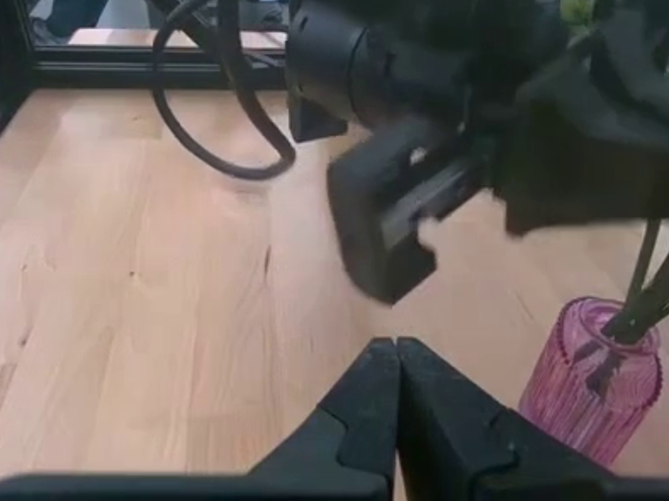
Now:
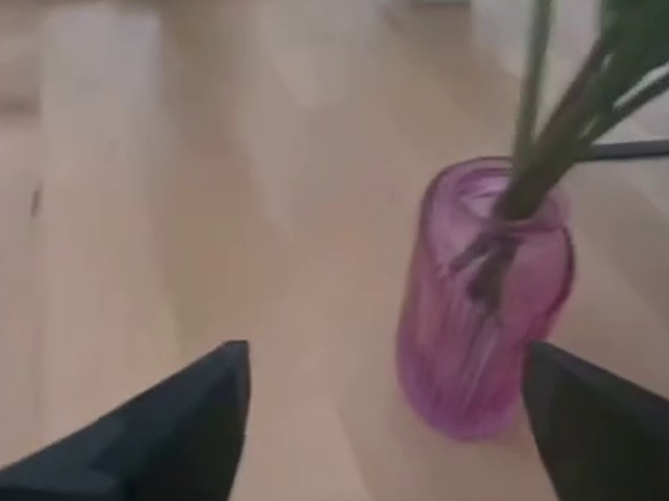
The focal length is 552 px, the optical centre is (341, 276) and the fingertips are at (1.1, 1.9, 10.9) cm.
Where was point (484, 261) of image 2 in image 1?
[598, 364]
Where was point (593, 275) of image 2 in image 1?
out of view
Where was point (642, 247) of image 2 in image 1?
out of view
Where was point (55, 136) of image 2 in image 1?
[278, 223]
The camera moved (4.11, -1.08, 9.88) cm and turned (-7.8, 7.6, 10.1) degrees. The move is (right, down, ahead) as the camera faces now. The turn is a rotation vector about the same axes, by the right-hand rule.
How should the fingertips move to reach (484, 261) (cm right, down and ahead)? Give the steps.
Match in image 1: (598, 364)
Lens distortion: small, but there's too little parallax to triangulate reliably
Estimated depth ≈ 14.6 cm
Right of the camera = (x - centre x) * depth / focal length = (484 - 341) * 14.6 / 552 = 3.8 cm
Down from the camera = (y - centre y) * depth / focal length = (261 - 276) * 14.6 / 552 = -0.4 cm
From the fingertips = (right, down, depth) - fingertips = (3.8, -0.4, 14.6) - (1.1, 1.9, 10.9) = (2.7, -2.3, 3.7) cm
If I closed now, would that point be between the fingertips? no
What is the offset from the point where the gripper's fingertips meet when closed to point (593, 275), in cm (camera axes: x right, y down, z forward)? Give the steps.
Match in image 1: out of view, so can't triangulate
Estimated depth ≈ 24.2 cm
Right of the camera = (x - centre x) * depth / focal length = (593 - 341) * 24.2 / 552 = 11.0 cm
Down from the camera = (y - centre y) * depth / focal length = (275 - 276) * 24.2 / 552 = 0.0 cm
From the fingertips = (right, down, depth) - fingertips = (11.0, 0.0, 24.2) - (1.1, 1.9, 10.9) = (9.9, -1.9, 13.3) cm
If I closed now, would that point be between the fingertips? no
